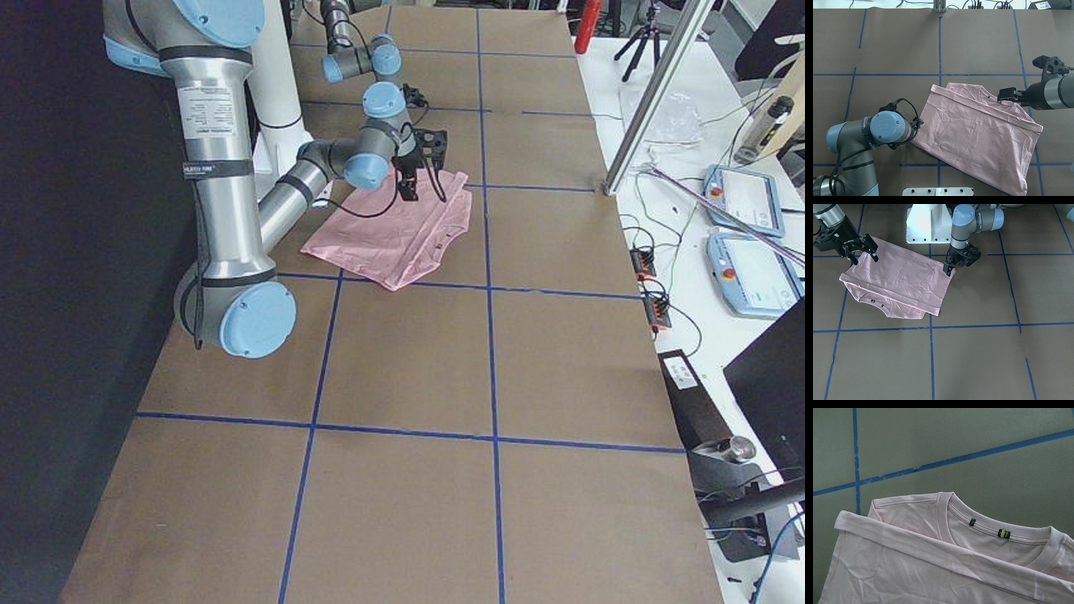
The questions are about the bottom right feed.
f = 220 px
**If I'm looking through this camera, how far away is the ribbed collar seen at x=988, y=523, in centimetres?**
In camera coordinates, the ribbed collar seen at x=988, y=523 has a depth of 34.6 cm.

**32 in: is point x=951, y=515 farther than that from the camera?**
No

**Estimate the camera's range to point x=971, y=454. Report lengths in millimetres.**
Point x=971, y=454 appears at a camera distance of 374 mm.

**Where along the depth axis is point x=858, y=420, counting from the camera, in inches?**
The estimated depth of point x=858, y=420 from the camera is 18.1 in.

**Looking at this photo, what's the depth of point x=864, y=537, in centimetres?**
The camera sees point x=864, y=537 at a depth of 40.5 cm.

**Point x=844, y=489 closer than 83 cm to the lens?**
Yes

